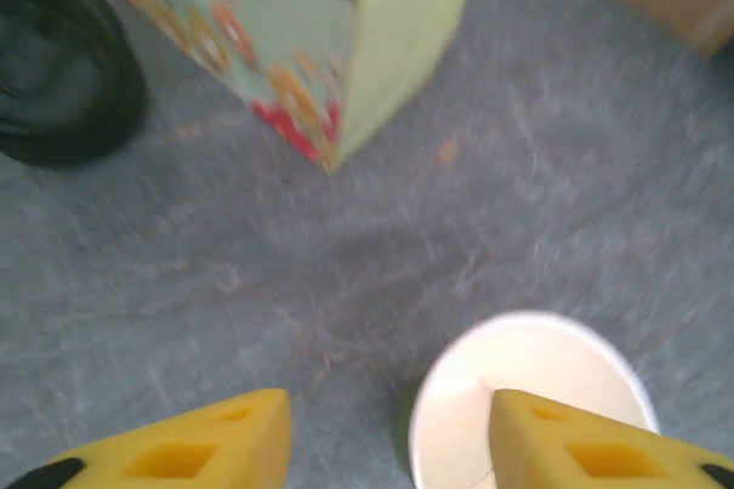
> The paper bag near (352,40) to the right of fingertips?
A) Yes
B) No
B
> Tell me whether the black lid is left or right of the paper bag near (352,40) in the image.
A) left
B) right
A
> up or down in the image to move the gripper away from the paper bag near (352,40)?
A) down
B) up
A
